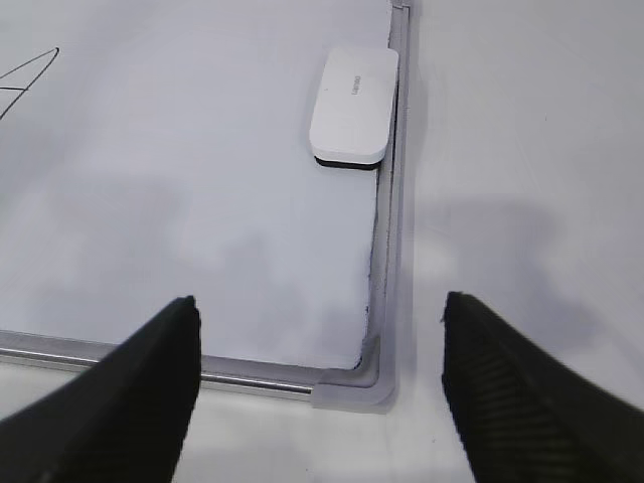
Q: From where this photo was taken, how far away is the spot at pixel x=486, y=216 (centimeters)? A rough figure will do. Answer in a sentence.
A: The depth of the spot at pixel x=486, y=216 is 37 cm.
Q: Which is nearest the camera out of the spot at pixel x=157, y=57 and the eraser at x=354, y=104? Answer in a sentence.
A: Between the eraser at x=354, y=104 and the spot at pixel x=157, y=57, the nearer to the camera turns out to be the eraser at x=354, y=104.
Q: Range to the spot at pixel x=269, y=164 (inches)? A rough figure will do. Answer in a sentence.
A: Along the camera's viewing axis, the spot at pixel x=269, y=164 is 15 in out.
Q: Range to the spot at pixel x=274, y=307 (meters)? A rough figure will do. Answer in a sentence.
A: The z-distance from the camera to the spot at pixel x=274, y=307 is 0.32 m.
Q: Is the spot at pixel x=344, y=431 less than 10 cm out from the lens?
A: No.
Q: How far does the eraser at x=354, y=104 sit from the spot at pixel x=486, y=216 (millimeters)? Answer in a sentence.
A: In the real scene, the spot at pixel x=486, y=216 and the eraser at x=354, y=104 are separated by 134 mm, point to point.
